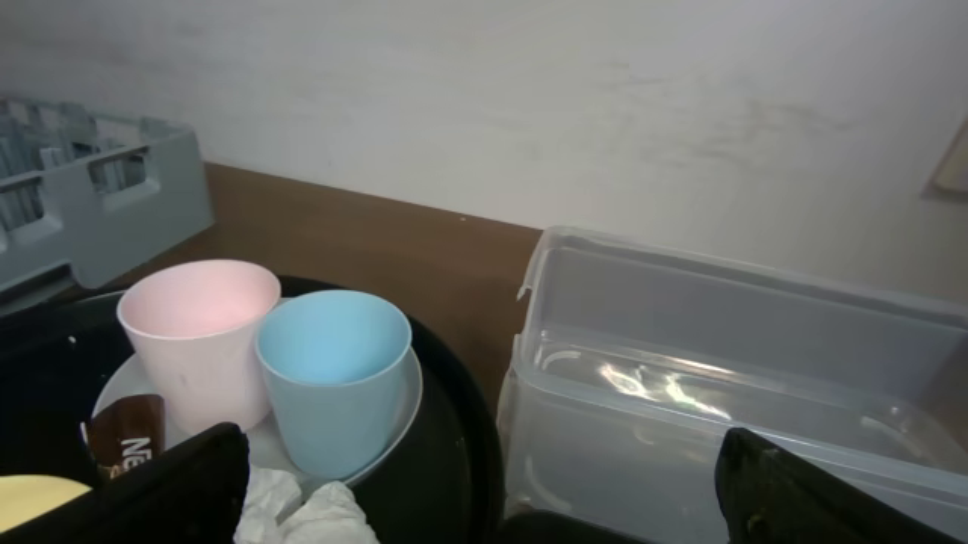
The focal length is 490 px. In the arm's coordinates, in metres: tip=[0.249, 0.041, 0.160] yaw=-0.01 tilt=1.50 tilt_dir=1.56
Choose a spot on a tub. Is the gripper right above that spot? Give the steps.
Tub: pixel (726, 393)
Spot straight below the gripper: below the image
Gap right in the image ~ 0.218 m
Gap up in the image ~ 0.233 m
Image right, in the arm's axes = (cos(yaw), sin(yaw)) = (cos(-0.01), sin(-0.01)) = (1.000, -0.010)
Image up, in the arm's axes = (-sin(yaw), cos(yaw)) = (0.010, 1.000)
Move = gap right * image right + gap up * image up = 0.218 * (1.000, -0.010) + 0.233 * (0.010, 1.000) = (0.220, 0.231) m
Target = tip + move = (0.249, 0.041) + (0.220, 0.231) = (0.469, 0.272) m
Length of the move = sqrt(0.220**2 + 0.231**2) = 0.319 m
Lined up (within 0.02 m)? 0.319 >= 0.02, so no
